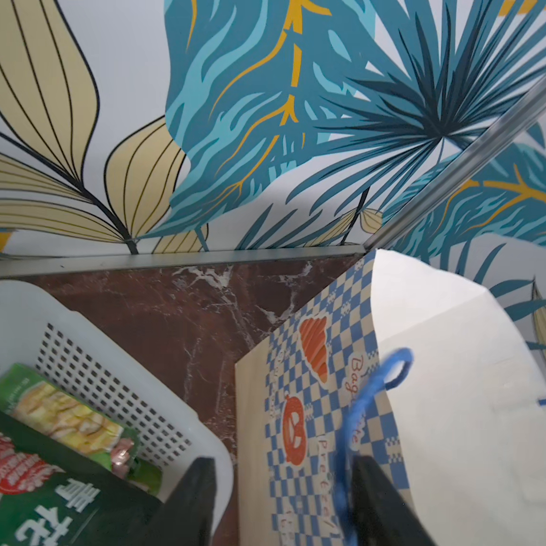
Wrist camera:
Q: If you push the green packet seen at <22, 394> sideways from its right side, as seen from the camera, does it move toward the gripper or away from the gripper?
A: Away from the gripper.
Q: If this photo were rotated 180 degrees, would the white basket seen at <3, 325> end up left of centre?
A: No.
